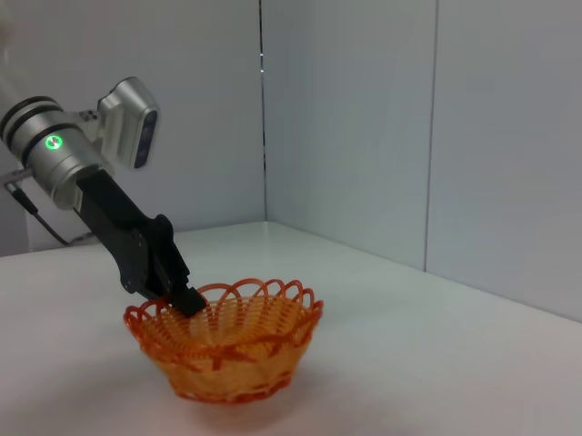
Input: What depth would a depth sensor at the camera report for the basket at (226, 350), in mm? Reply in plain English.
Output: 349mm.
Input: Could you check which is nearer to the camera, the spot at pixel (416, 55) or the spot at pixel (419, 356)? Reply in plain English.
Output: The spot at pixel (419, 356) is closer to the camera.
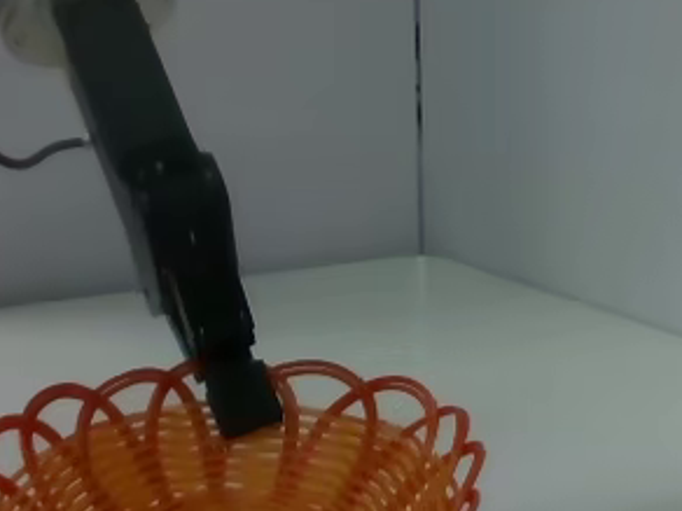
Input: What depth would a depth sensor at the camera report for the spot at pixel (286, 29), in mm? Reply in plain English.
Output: 998mm.
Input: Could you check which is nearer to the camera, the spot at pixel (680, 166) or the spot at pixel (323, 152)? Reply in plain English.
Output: The spot at pixel (680, 166) is closer to the camera.
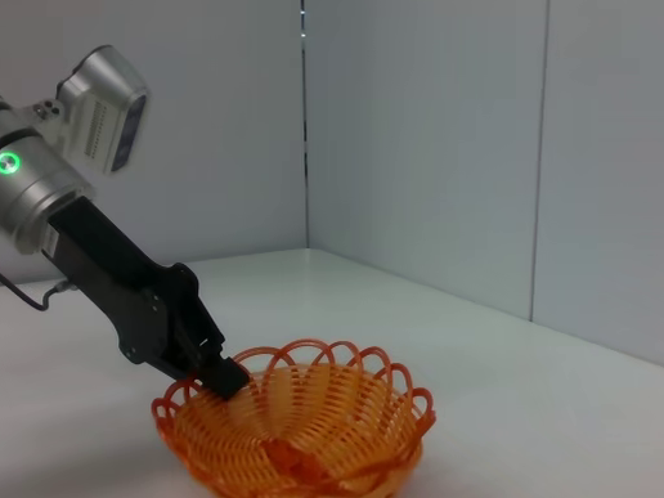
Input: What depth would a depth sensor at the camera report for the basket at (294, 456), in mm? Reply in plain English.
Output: 431mm.
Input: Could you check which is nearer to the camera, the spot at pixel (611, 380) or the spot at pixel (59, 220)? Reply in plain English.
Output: The spot at pixel (59, 220) is closer to the camera.
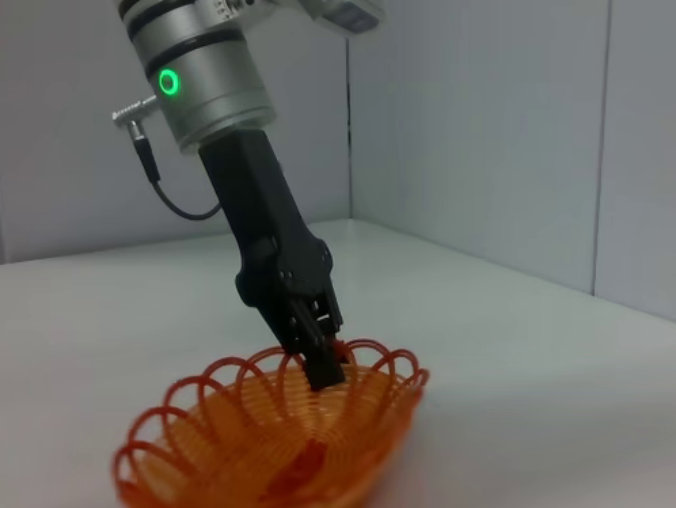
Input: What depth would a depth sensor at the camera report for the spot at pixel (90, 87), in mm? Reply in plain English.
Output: 883mm.
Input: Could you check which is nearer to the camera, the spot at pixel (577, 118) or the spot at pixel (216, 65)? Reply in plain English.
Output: The spot at pixel (216, 65) is closer to the camera.
